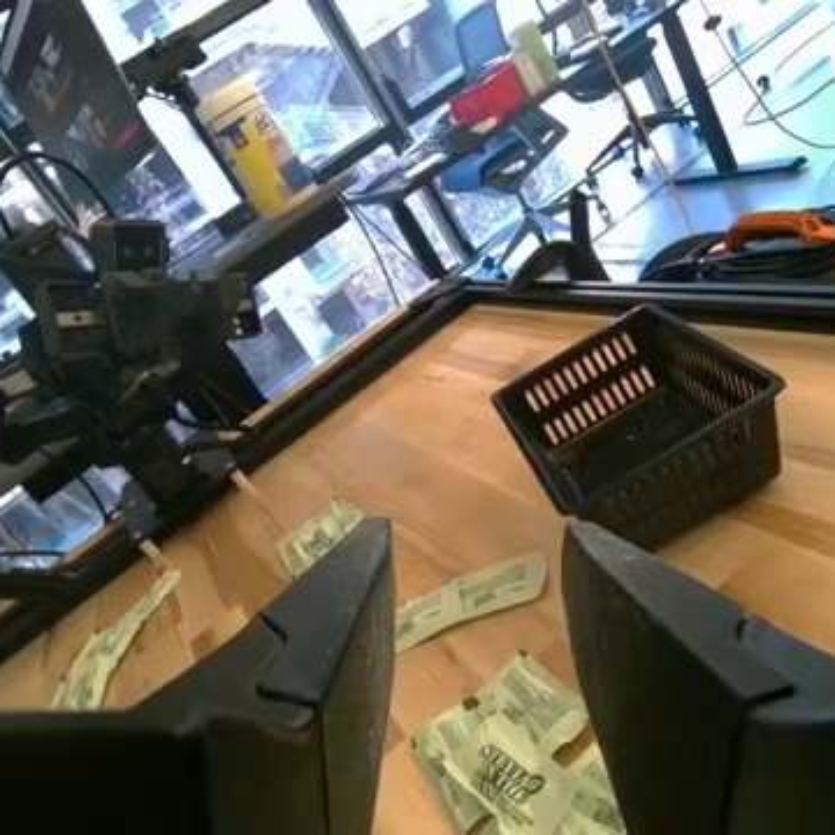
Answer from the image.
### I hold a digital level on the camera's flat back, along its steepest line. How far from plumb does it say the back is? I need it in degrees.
23 degrees

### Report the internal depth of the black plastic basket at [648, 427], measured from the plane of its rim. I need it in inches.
2.0 in

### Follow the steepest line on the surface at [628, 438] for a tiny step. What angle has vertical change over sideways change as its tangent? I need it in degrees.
0 degrees

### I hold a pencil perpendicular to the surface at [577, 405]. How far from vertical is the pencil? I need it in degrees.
83 degrees

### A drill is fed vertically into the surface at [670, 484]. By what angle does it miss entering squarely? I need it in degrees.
76 degrees

